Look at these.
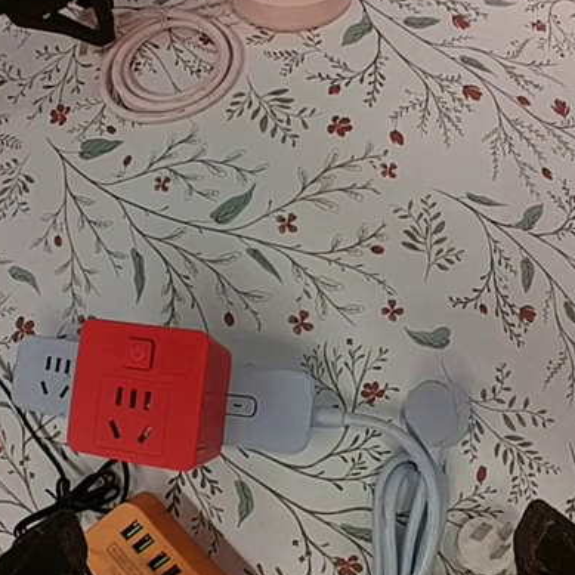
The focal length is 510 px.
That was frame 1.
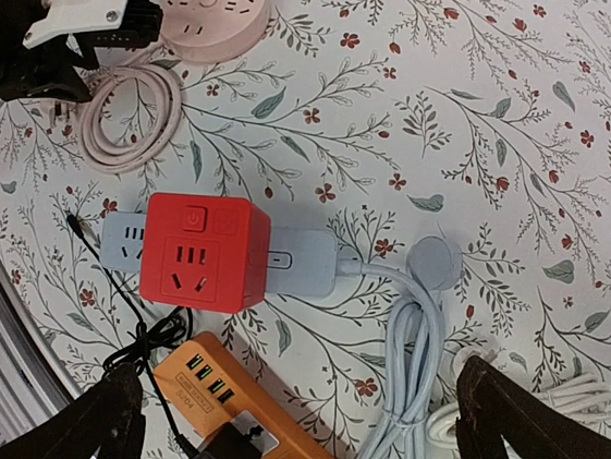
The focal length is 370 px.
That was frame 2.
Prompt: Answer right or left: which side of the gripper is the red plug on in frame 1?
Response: left

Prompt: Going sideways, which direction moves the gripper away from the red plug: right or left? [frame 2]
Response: right

